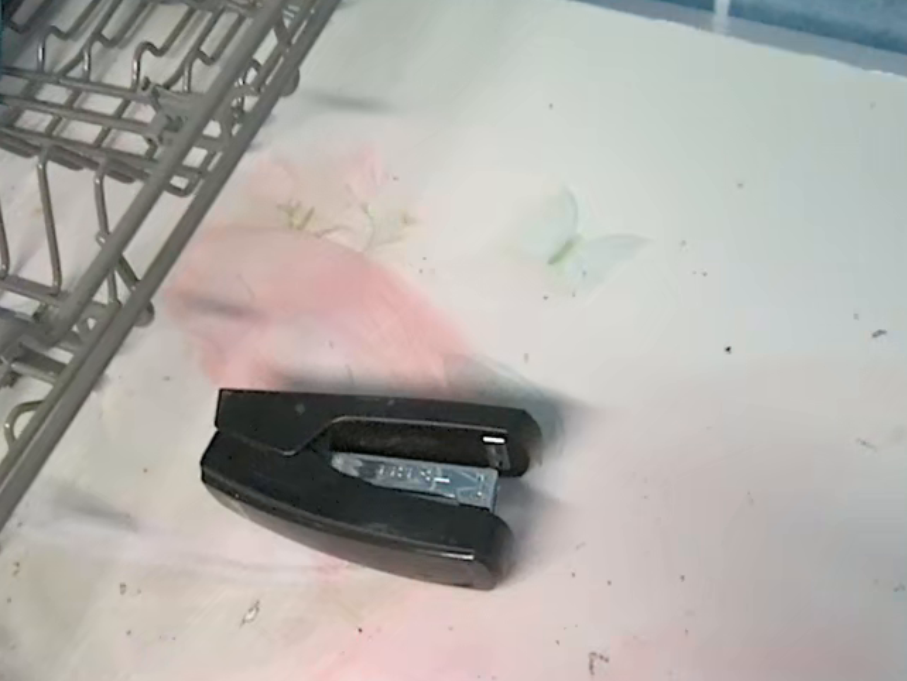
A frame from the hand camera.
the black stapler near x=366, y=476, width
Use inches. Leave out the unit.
1.9
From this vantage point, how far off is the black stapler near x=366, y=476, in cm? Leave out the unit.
29.3
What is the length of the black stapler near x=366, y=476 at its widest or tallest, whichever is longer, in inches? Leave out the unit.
3.6
